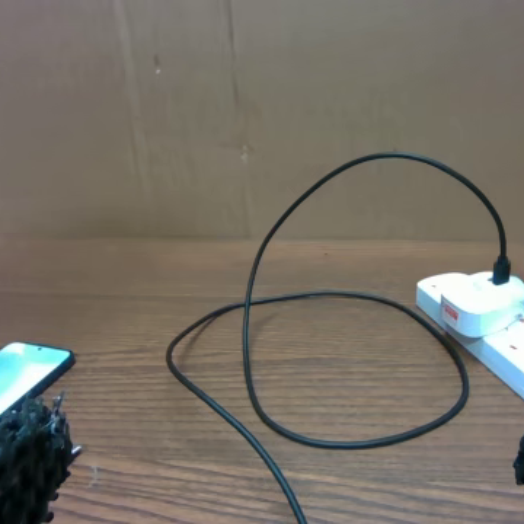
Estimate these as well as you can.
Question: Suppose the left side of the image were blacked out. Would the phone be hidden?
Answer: yes

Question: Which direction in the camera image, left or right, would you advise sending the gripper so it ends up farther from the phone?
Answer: right

